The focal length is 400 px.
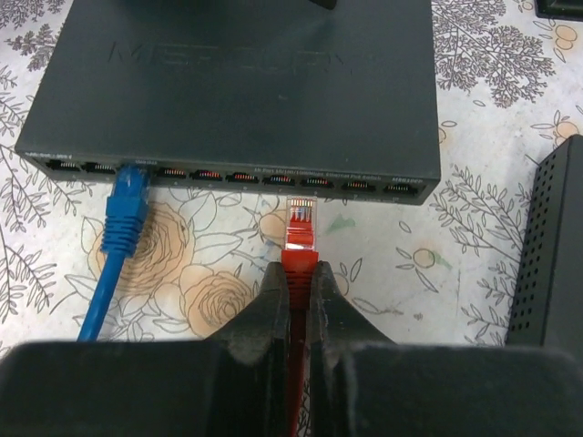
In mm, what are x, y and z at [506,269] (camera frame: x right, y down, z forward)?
(85, 20, 151)

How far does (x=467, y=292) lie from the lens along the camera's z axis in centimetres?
14.9

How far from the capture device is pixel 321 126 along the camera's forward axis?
14.8cm

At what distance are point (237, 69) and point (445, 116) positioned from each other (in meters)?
0.095

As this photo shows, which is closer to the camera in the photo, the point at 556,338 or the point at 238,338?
the point at 238,338

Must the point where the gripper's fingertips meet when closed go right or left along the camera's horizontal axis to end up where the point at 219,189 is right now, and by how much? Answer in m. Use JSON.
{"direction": "left", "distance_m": 0.034}

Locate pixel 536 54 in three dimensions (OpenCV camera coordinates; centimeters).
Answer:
(12.1, -8.1, 19.0)

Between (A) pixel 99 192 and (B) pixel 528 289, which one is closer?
(B) pixel 528 289

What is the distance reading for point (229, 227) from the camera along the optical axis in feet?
0.529

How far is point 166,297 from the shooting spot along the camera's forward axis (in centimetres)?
15.2

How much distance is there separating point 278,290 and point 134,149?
0.263ft

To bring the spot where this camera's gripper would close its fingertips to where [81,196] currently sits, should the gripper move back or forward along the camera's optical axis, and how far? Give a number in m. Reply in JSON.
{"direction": "forward", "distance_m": 0.019}

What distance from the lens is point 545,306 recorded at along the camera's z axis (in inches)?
4.80

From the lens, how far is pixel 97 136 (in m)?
0.150

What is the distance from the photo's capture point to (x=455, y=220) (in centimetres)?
15.9

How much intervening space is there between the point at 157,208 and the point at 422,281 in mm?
111

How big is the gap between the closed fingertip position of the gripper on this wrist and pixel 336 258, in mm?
16

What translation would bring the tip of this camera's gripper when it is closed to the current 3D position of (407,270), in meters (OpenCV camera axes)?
(0.042, 0.000, 0.003)

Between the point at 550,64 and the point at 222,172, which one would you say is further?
the point at 550,64

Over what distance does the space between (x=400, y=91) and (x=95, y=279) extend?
0.460ft

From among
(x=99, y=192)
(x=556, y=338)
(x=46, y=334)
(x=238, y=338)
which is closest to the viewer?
(x=238, y=338)

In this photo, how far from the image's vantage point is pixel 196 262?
0.156 m

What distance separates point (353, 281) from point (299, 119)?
0.065 metres

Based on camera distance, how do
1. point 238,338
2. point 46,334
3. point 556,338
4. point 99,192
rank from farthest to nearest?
point 99,192
point 46,334
point 556,338
point 238,338

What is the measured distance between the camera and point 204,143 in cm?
14.7

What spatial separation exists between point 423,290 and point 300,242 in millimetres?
53

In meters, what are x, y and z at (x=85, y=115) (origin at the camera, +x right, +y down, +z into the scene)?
(-0.079, -0.040, 0.154)
